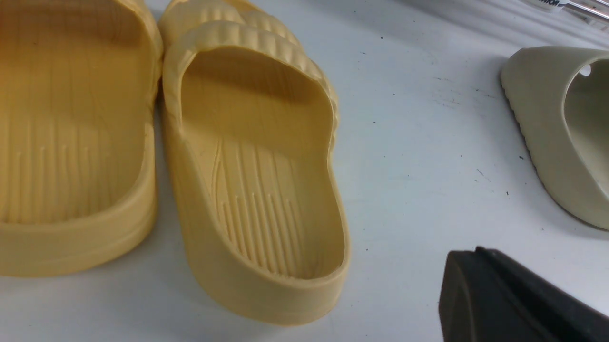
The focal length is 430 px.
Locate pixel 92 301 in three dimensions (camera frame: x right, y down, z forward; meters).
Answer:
(-0.090, 0.053, 0.182)

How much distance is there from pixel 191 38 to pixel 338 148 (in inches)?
4.81

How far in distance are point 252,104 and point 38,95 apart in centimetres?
11.2

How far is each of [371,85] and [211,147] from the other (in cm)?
17.5

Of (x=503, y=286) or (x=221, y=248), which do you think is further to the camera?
(x=221, y=248)

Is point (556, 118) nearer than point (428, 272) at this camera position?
No

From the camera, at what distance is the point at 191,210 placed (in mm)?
195

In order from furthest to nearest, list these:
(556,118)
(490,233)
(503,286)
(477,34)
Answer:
(477,34) > (556,118) > (490,233) > (503,286)

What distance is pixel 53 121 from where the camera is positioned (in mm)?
206

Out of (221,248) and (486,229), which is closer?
(221,248)

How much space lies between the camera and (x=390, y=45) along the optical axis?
1.371 ft

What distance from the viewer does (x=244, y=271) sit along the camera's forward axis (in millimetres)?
176

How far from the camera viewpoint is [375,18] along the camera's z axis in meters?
0.447

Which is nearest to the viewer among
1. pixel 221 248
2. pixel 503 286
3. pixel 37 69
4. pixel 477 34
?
pixel 503 286

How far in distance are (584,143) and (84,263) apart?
402mm

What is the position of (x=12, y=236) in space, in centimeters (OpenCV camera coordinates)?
(-10.4, 2.1, 15.3)

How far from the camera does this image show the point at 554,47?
0.419m

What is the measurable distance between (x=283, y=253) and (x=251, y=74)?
0.121 metres

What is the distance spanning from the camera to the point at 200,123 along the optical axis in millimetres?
242

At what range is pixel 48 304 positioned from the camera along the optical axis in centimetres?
17.6

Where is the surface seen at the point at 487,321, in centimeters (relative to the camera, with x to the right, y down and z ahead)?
(3.6, 2.9, 8.6)

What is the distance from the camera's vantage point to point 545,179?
35.0 centimetres

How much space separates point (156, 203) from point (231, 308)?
0.211 ft
